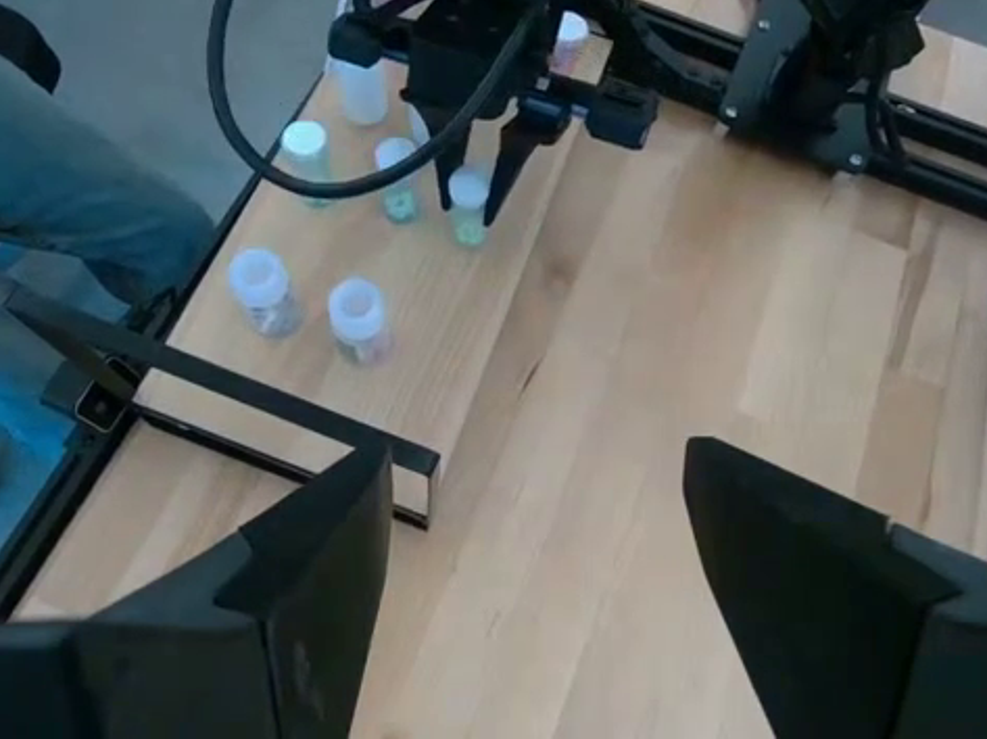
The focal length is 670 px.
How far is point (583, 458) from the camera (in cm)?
46.7
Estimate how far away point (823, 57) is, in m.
0.501
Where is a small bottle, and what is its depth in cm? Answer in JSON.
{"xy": [259, 278], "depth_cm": 38.9}
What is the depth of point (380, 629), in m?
0.420
